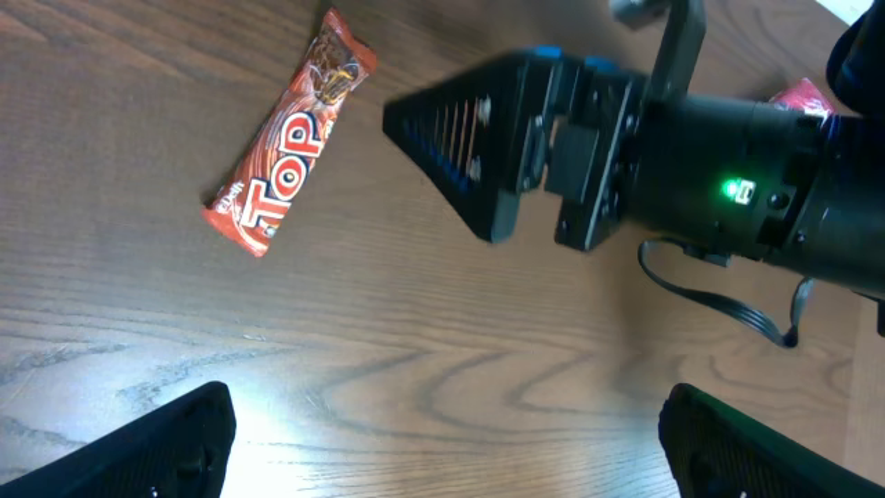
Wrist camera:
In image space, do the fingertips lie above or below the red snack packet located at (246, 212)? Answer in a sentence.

The fingertips appear below the red snack packet located at (246, 212) in the photo.

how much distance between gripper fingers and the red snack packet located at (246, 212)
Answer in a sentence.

From the end effector fingertips to the red snack packet located at (246, 212) it is 0.252 metres.

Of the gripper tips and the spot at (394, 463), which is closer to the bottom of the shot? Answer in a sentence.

The spot at (394, 463) is nearer the bottom of the shot than the gripper tips.

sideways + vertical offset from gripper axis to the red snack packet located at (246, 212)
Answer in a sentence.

To line the gripper up with the red snack packet located at (246, 212) in its own frame, it should move 0.134 metres left and 0.038 metres down.

